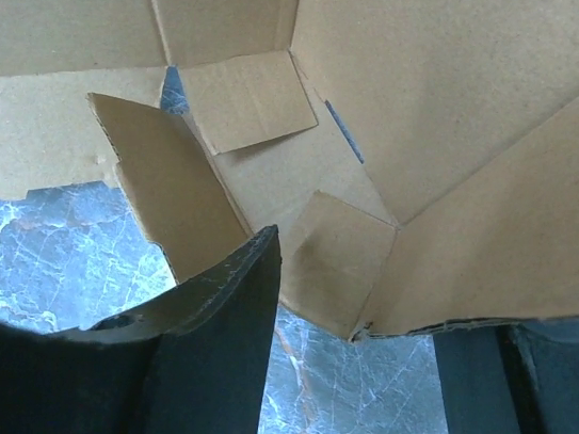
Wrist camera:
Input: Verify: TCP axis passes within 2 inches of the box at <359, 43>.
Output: yes
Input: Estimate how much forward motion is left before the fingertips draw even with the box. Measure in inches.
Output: 2.0 inches
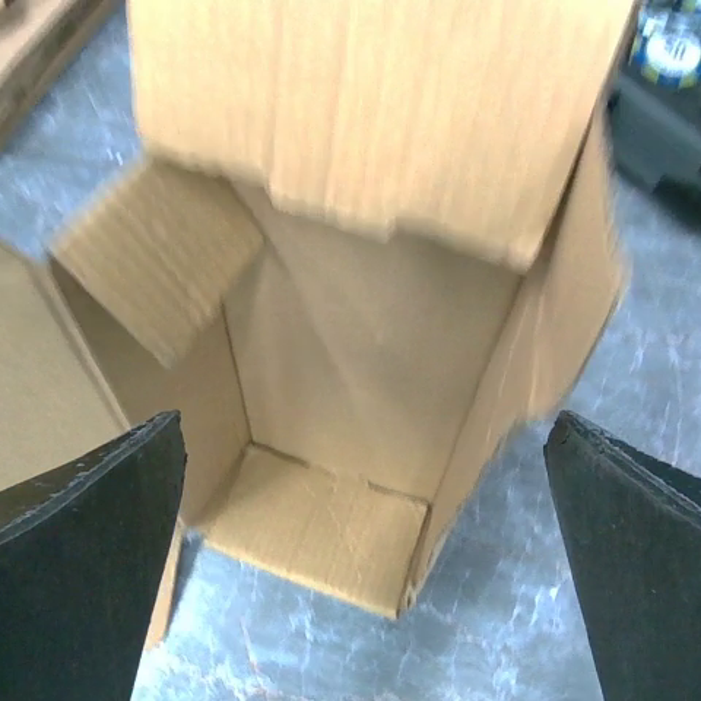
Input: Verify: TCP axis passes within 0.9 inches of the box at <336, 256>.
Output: yes
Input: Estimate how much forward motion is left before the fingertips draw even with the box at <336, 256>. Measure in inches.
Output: 1.8 inches
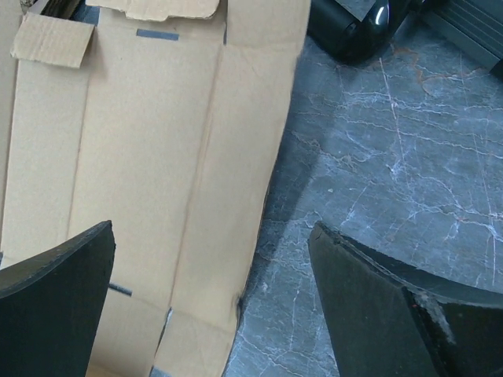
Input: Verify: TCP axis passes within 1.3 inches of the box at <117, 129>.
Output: no
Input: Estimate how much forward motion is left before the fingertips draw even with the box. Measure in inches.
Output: 3.9 inches
